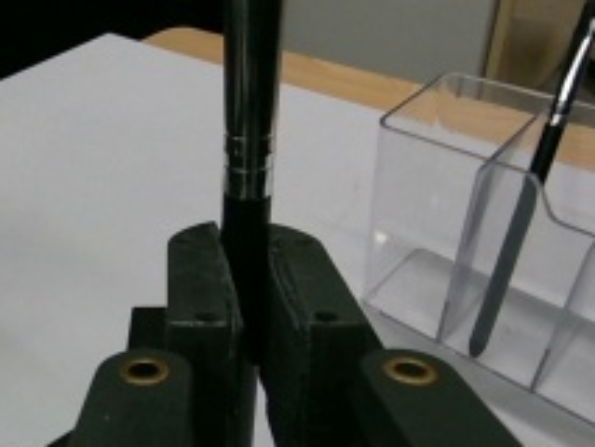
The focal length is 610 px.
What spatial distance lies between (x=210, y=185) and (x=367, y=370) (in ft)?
1.095

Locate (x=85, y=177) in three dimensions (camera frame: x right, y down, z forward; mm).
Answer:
(-146, -32, 401)

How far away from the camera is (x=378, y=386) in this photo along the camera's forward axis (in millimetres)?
66

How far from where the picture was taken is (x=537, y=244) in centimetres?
23.5

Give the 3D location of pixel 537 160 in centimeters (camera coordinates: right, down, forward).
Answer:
(9.3, -2.5, 26.2)

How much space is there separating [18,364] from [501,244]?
0.218 meters

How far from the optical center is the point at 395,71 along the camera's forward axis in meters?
1.614

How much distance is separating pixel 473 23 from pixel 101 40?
1065 millimetres

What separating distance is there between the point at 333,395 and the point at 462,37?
4.986 ft

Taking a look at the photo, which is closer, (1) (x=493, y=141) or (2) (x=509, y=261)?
(2) (x=509, y=261)

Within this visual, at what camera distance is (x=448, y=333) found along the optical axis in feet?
0.934

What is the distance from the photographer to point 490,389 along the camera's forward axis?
0.275 meters

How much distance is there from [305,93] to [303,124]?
0.052m

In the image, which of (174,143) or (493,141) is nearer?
(493,141)

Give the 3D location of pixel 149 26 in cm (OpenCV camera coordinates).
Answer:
(-38.4, -51.1, 154.0)

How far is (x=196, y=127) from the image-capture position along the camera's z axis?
17.98 inches

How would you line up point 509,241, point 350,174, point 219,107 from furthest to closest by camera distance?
1. point 219,107
2. point 350,174
3. point 509,241

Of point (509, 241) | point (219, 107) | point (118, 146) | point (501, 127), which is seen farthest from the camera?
point (219, 107)

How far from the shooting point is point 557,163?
0.909ft

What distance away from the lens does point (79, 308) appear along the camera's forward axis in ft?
0.995

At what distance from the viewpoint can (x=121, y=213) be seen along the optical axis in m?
0.369

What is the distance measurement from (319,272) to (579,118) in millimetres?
217

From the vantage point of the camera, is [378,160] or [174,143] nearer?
[378,160]
